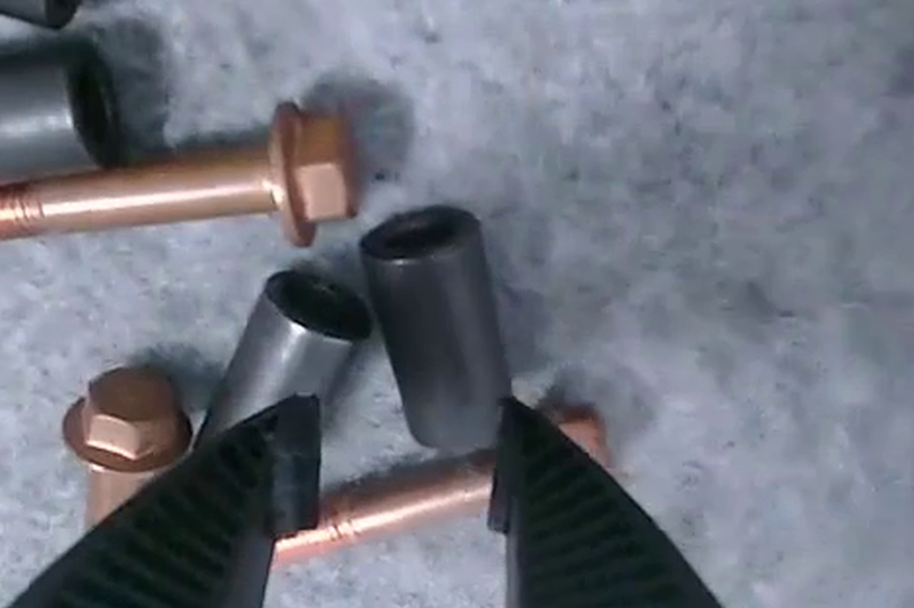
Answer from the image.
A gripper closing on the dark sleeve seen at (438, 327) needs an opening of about 1.8 centimeters.
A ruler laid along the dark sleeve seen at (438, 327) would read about 4.0 centimeters.
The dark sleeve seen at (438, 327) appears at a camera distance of 13.2 centimeters.
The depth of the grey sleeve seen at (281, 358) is 13.5 centimeters.
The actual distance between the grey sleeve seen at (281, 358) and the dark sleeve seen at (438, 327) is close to 2.5 centimeters.
